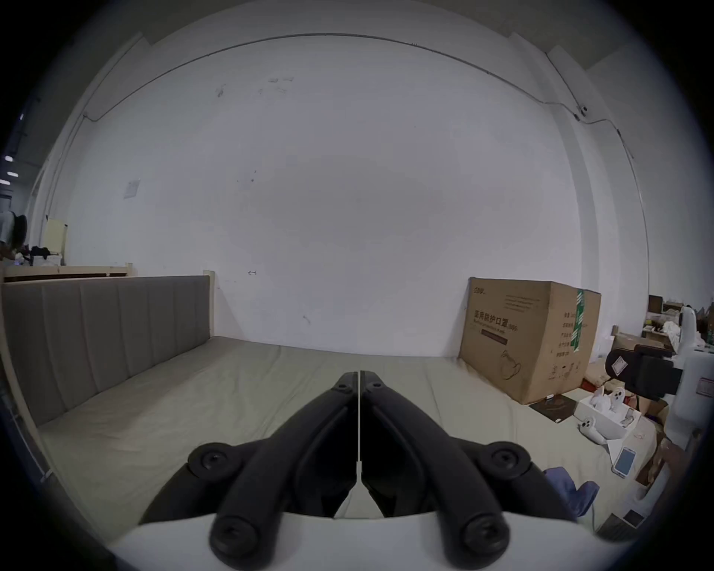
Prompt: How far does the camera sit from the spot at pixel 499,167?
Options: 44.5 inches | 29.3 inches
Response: 44.5 inches

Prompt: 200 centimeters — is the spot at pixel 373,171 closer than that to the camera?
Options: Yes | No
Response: Yes

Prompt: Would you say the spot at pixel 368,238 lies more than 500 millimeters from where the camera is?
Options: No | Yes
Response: Yes

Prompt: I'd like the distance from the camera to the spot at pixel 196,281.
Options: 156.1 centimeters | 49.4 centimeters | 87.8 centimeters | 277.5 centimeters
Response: 87.8 centimeters

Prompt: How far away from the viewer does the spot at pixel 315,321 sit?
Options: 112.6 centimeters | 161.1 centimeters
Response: 112.6 centimeters

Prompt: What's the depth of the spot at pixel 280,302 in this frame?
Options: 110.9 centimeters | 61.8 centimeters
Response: 110.9 centimeters

